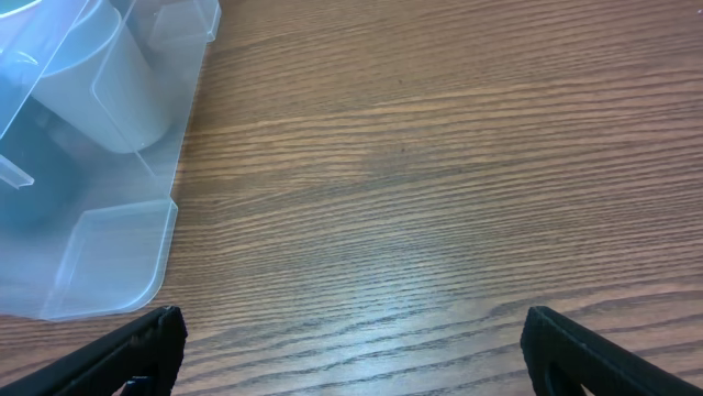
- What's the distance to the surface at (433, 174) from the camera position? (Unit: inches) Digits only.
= 9.4
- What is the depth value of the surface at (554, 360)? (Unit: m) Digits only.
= 0.081
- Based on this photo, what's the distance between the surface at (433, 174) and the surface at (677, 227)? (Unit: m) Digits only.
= 0.136
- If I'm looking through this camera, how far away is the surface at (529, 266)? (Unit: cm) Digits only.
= 19.6
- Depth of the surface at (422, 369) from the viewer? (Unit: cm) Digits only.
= 17.7
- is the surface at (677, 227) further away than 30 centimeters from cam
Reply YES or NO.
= NO
